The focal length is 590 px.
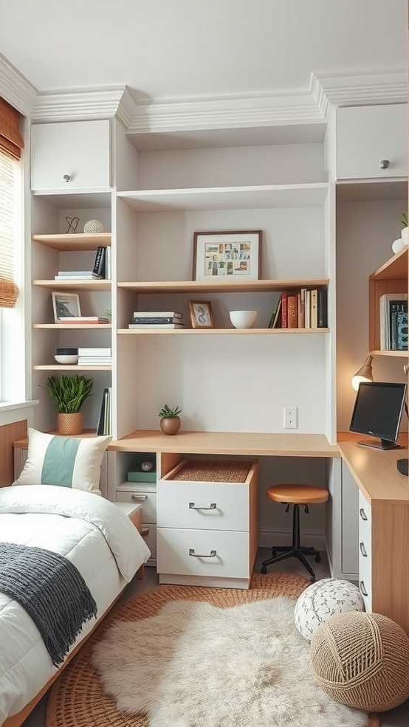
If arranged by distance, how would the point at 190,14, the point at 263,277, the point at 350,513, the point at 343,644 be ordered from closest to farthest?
the point at 343,644
the point at 190,14
the point at 350,513
the point at 263,277

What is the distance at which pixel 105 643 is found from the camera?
2.42m

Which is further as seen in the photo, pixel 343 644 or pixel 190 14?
pixel 190 14

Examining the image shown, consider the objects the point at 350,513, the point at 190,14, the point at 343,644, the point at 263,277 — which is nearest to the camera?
the point at 343,644

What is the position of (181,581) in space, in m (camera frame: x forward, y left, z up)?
(3.09, 0.12, -1.14)

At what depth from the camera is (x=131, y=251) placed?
3.59 meters

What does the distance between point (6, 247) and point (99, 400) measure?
3.57 feet

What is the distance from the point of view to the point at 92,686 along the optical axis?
2.15 m

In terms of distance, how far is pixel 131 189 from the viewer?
3.58 meters

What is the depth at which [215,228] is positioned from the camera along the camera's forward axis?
3.61m

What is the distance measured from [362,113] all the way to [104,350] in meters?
1.87

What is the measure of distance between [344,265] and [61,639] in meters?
2.47

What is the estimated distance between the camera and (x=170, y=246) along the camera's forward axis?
3.66 metres

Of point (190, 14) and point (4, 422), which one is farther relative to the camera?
point (4, 422)

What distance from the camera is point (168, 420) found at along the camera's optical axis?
344 centimetres

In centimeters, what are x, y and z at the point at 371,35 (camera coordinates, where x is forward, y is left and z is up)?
(265, -75, 148)

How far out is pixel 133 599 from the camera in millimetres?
2882

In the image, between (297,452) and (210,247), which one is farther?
(210,247)

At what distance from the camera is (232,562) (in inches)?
118

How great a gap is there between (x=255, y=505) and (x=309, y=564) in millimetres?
438

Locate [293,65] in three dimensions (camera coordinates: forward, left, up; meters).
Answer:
(2.91, -0.44, 1.47)

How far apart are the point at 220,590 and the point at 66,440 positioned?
42.9 inches

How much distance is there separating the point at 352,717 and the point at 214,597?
3.53ft
